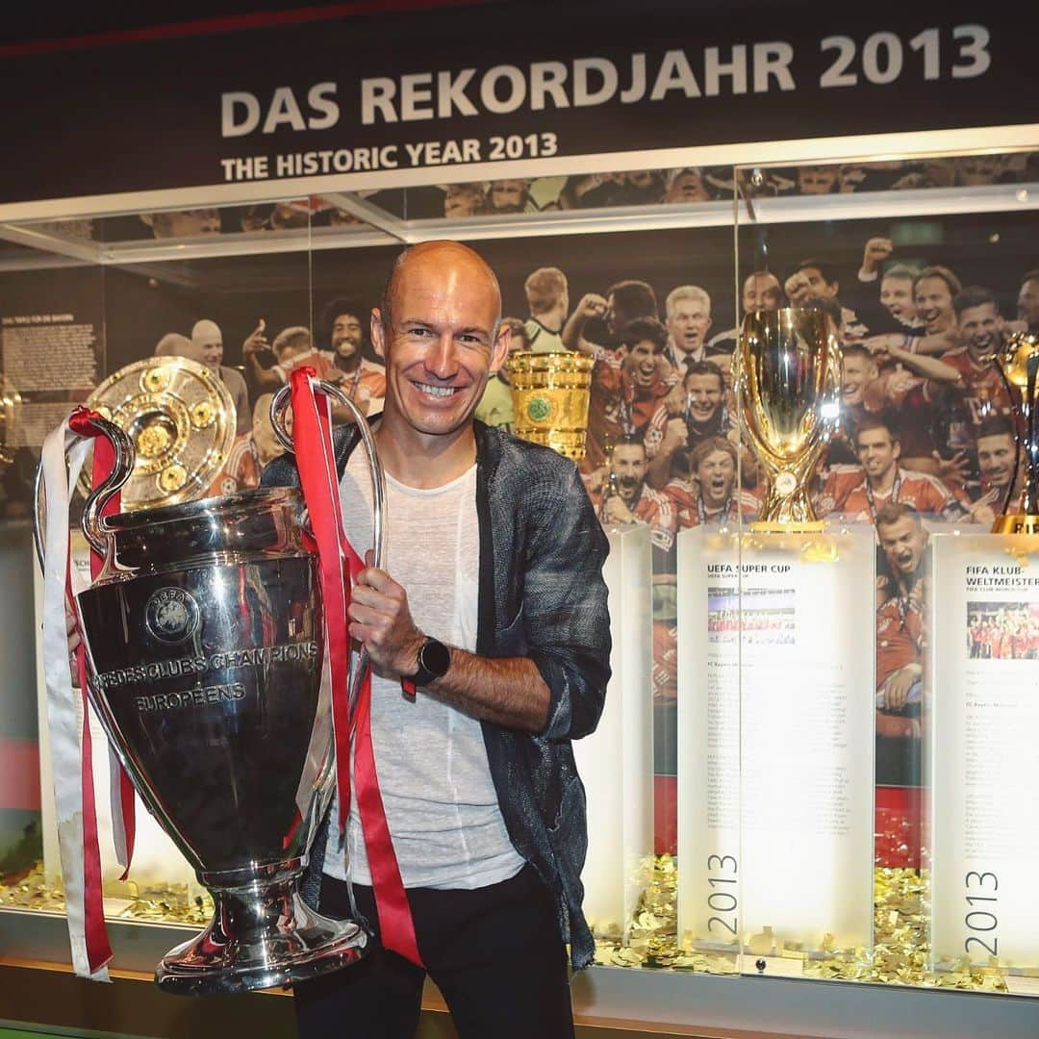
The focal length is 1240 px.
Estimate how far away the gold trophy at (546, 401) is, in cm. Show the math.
Endpoints: (578, 352), (578, 464)
Real size ≈ 20.8 cm
Apparent size = 464 - 352 = 112 px
Distance = focal length · real size / apparent size = 1240 · 20.8 / 112 = 230.3 cm
